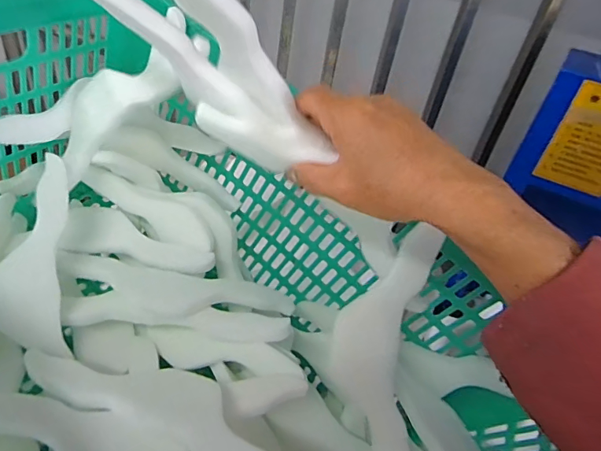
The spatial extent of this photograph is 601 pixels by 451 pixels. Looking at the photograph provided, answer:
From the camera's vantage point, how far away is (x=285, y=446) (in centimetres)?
38.9

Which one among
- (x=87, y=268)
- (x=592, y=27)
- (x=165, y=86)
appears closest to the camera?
(x=165, y=86)

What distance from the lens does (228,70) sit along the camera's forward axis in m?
0.320

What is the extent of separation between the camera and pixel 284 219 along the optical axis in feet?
1.634

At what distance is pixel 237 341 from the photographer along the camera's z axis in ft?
1.336

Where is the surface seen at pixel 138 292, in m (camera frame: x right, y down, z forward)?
(-0.155, 0.064, 0.411)

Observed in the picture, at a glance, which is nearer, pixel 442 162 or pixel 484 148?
pixel 442 162

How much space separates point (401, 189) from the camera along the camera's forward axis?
27.8cm

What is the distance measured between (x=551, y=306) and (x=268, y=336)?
0.720 ft

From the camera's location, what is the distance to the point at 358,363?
387 mm

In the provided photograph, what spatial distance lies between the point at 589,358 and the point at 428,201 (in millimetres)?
119

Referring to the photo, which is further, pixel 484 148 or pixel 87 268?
pixel 484 148

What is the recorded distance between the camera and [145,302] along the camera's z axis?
1.338 feet

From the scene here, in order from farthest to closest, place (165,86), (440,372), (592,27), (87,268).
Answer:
(592,27) > (440,372) > (87,268) > (165,86)

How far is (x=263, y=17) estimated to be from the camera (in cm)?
85.9

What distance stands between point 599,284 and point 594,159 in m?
0.397

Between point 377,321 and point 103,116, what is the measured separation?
312 mm

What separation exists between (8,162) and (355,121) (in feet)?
1.166

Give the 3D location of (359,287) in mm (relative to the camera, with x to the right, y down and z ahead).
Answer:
(60, 66, 488)

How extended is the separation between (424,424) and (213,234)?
0.873 feet

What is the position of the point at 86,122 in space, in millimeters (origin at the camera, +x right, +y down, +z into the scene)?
(-208, -100, 411)

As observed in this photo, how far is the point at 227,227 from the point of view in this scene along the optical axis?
0.479 m
